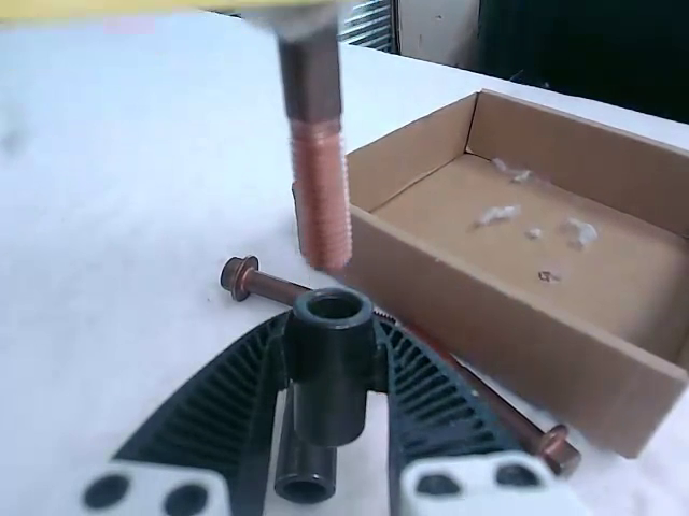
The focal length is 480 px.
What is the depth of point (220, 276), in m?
0.24
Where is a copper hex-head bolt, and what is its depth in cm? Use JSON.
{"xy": [309, 59], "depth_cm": 8.1}
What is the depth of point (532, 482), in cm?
7.7
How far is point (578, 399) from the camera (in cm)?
16.2
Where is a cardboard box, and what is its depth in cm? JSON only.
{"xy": [589, 344], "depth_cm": 14.8}
